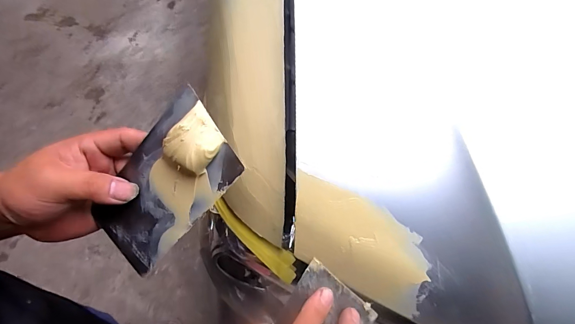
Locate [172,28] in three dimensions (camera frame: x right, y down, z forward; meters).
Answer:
(-0.843, -0.969, 2.341)

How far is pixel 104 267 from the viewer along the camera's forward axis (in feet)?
4.027

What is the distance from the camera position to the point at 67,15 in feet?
7.320

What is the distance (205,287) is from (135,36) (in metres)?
1.756

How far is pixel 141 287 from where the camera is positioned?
4.062 feet

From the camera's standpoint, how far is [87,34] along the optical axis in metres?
2.130

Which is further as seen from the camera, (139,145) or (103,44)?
(103,44)

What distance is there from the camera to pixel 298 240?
0.871 ft

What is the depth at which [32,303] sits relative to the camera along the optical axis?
0.899ft

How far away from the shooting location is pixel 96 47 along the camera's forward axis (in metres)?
2.114

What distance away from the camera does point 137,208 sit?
9.68 inches

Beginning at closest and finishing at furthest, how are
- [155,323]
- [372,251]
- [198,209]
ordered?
[198,209] < [372,251] < [155,323]

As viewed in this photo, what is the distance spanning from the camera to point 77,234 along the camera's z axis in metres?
0.258

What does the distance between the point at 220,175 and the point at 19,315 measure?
0.211 m

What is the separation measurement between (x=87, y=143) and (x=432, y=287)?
0.289 metres

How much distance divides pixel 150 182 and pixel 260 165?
0.096 m

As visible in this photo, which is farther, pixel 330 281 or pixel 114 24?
pixel 114 24

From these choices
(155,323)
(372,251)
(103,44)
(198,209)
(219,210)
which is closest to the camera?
(198,209)

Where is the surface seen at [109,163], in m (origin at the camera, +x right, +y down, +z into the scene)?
(-0.146, 0.001, 0.253)

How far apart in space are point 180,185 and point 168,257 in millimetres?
1141

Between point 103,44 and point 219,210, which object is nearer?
point 219,210

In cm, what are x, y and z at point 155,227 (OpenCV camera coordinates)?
(-10.3, 5.1, 24.2)

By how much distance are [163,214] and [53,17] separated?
2685 millimetres
